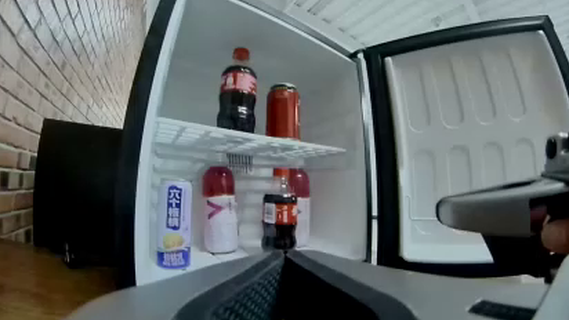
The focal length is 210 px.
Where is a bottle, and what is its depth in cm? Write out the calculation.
Position in the image: (238, 94)
Edge pixels: (220, 88), (256, 90)
Apparent size = sqrt((256 - 220)^2 + (90 - 88)^2) = 36 px
Real size ≈ 5.8 cm
Distance from the camera = focal length * real size / apparent size = 210 * 5.8 / 36 = 33.8 cm
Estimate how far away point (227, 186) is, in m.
0.384
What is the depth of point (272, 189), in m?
0.355
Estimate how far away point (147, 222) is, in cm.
18.9
